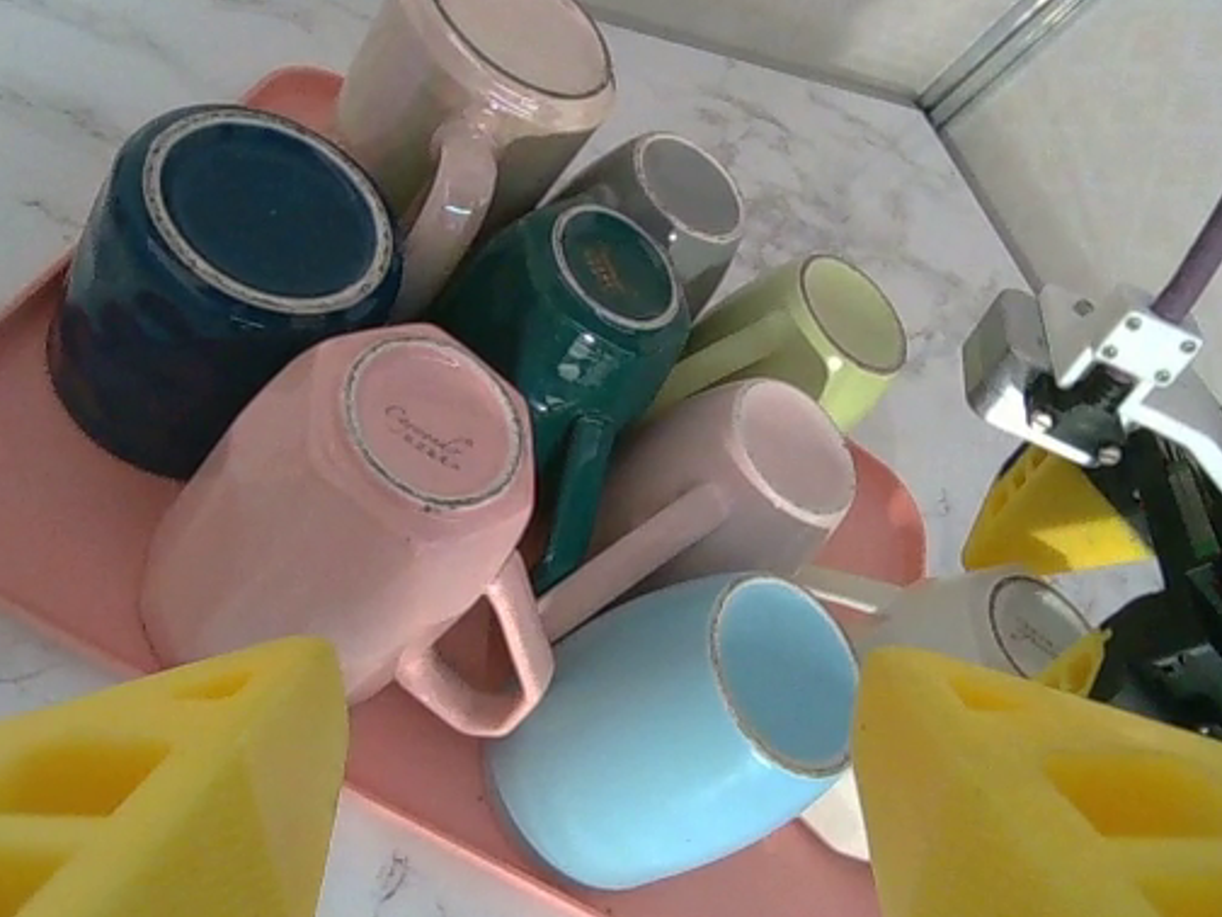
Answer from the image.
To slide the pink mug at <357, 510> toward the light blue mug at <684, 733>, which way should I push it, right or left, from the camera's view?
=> Right.
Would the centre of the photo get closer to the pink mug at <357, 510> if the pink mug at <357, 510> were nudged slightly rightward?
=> Yes.
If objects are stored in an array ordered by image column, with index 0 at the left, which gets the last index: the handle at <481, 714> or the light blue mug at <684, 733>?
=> The light blue mug.
